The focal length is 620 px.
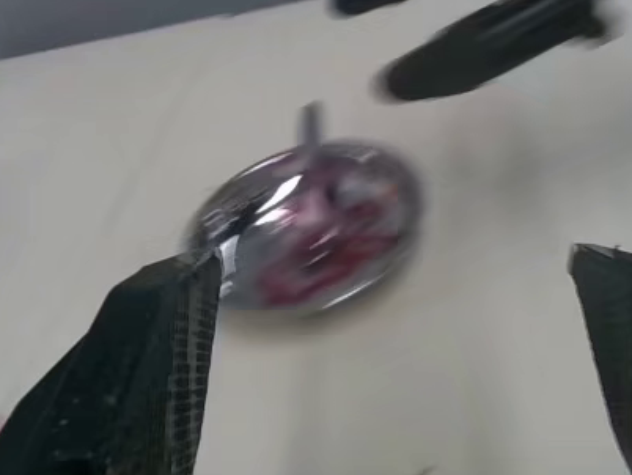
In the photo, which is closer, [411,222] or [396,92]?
[396,92]

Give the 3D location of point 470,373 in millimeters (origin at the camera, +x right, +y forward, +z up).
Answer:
(67, 268, -59)

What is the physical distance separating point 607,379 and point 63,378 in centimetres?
7.3

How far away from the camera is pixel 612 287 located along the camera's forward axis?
3.47 inches

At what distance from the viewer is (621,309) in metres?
0.09

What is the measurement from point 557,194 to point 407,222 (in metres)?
0.08

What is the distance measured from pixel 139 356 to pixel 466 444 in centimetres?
20.6

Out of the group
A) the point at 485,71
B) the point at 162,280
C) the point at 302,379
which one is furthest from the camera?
the point at 302,379

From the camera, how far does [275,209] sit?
0.38m

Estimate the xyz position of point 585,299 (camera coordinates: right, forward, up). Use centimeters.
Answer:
(4.4, 10.0, -1.0)

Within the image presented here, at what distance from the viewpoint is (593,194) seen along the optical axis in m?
0.32

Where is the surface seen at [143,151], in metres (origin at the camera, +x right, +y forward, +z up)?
(-0.134, 0.494, 0.068)

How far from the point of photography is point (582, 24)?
21.0 cm

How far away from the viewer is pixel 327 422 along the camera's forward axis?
10.75 inches

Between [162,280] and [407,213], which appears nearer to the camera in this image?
[162,280]

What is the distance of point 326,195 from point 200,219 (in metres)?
0.07

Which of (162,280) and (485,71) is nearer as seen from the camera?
(162,280)

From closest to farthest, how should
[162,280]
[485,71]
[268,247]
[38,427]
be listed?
[38,427], [162,280], [485,71], [268,247]

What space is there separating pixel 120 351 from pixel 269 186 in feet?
1.03

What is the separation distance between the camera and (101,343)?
0.07 m

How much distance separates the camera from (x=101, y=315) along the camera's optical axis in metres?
0.08

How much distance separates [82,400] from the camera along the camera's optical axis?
0.210 ft

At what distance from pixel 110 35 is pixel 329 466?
2.415 feet
